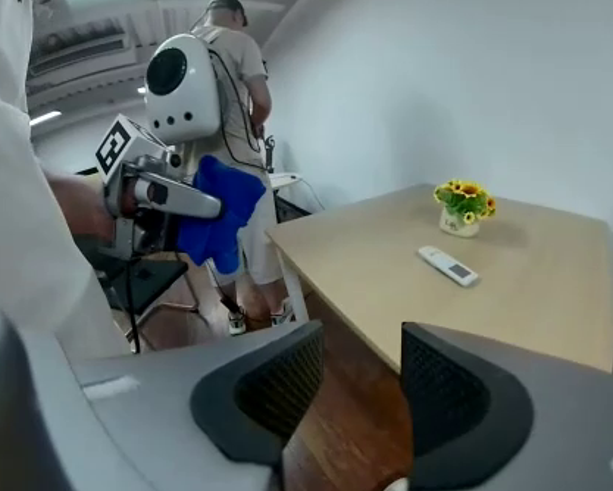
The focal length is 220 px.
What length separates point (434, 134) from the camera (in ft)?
3.11

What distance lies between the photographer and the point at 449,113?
0.83 m

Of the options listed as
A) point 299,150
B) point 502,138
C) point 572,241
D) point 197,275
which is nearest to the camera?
point 572,241

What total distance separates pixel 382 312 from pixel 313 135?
2027 millimetres

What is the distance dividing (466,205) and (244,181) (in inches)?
21.78

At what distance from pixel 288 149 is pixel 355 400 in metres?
2.54

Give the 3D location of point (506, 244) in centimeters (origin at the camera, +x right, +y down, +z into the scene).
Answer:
(52.8, 1.4, 44.2)

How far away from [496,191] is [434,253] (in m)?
0.67

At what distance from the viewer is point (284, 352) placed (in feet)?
0.29

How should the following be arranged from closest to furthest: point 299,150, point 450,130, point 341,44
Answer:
point 450,130 → point 341,44 → point 299,150

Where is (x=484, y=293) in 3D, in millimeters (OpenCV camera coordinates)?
(329, 103, 334)

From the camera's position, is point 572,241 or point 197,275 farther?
point 197,275

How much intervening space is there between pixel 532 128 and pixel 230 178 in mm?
1079

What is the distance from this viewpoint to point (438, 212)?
2.374 feet

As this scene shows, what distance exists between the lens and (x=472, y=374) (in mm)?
55

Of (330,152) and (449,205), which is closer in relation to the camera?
(449,205)

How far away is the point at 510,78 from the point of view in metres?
0.50

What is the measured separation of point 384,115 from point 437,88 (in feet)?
1.36

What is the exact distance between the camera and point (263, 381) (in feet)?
0.26

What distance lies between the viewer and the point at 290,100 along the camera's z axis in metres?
2.25

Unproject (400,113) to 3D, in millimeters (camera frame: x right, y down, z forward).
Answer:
(532, -789, 1095)

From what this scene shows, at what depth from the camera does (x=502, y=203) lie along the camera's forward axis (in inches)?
26.72

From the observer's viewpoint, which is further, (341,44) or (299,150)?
(299,150)
